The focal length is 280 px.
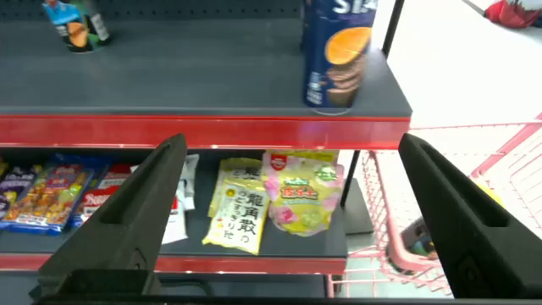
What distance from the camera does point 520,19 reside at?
2.583m

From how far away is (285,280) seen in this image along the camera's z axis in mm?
960

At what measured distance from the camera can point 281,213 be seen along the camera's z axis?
0.633m

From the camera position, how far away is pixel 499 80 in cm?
206.7

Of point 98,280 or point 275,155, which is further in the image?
point 275,155

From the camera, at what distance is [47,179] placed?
0.750m

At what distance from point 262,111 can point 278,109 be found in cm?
1.9

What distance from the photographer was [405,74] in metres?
2.104

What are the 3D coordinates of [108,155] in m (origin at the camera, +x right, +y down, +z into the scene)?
(-0.475, 0.008, 0.816)

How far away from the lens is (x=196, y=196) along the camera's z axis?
738mm

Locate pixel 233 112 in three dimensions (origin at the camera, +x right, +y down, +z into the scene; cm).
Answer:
(-4.2, -4.7, 32.0)

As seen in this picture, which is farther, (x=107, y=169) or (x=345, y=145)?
(x=107, y=169)

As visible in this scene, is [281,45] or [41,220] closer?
[281,45]

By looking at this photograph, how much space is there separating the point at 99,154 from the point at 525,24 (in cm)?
359.8

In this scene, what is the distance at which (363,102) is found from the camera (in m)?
0.325

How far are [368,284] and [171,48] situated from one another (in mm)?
1035

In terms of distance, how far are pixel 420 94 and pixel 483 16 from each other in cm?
152.6

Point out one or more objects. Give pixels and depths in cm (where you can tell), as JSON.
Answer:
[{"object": "blue can", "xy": [337, 55], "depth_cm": 26.5}, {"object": "pink wire cart", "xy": [395, 230]}]
